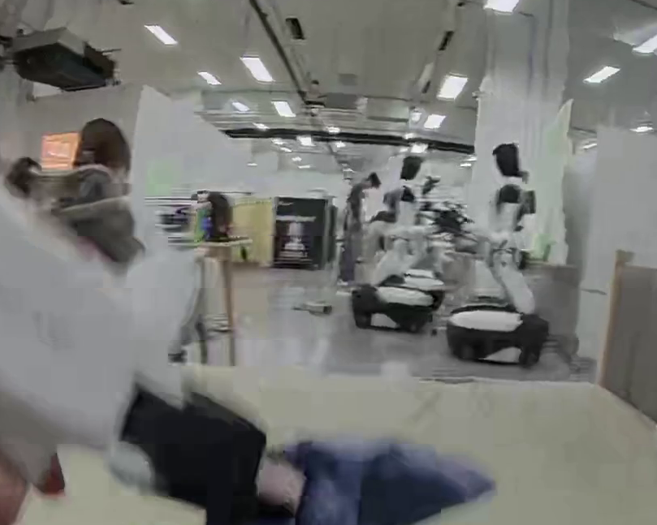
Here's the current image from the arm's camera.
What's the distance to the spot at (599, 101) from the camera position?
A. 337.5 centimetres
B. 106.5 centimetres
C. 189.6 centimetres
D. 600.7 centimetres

D. 600.7 centimetres

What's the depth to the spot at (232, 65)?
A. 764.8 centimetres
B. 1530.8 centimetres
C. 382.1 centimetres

A. 764.8 centimetres

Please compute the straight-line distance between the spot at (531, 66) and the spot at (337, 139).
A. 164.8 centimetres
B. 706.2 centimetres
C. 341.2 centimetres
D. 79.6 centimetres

C. 341.2 centimetres

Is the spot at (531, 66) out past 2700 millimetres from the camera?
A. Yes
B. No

A. Yes

